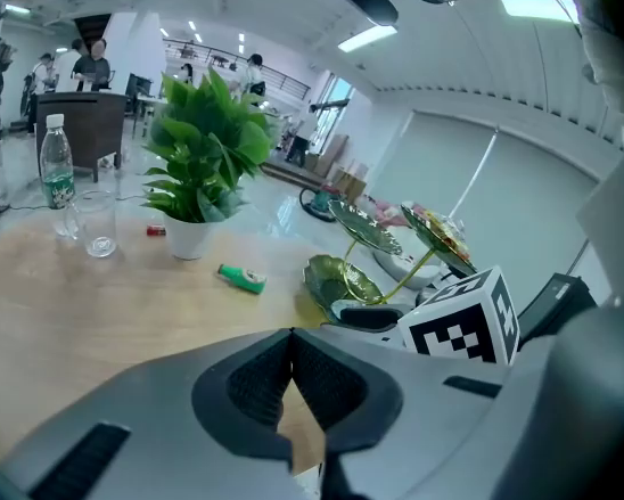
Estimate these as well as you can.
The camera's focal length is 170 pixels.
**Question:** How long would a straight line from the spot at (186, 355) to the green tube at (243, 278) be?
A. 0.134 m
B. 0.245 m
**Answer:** B. 0.245 m

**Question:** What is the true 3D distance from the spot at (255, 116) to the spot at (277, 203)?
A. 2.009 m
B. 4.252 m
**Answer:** A. 2.009 m

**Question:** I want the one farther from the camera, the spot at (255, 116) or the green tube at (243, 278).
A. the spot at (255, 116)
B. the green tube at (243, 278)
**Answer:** B. the green tube at (243, 278)

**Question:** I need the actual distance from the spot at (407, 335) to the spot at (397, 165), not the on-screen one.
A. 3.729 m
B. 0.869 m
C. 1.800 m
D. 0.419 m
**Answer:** A. 3.729 m

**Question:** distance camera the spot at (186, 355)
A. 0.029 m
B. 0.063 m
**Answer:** B. 0.063 m

